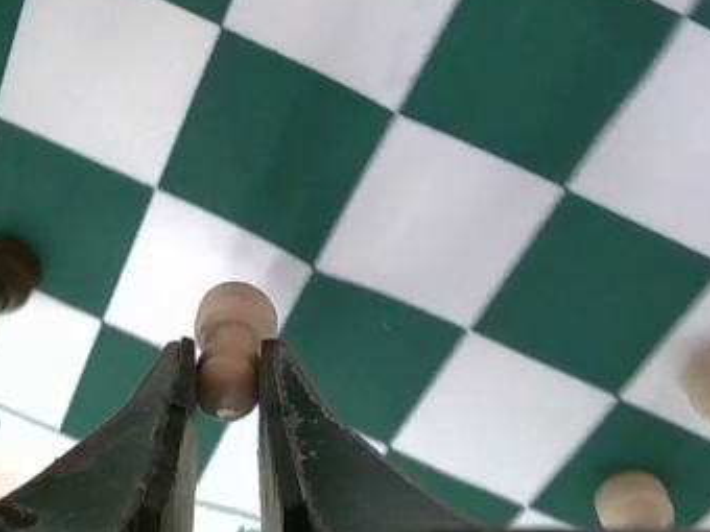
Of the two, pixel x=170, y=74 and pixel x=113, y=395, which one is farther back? pixel x=113, y=395
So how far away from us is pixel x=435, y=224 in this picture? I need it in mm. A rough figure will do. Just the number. 170
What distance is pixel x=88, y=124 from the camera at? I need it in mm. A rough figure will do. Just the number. 162
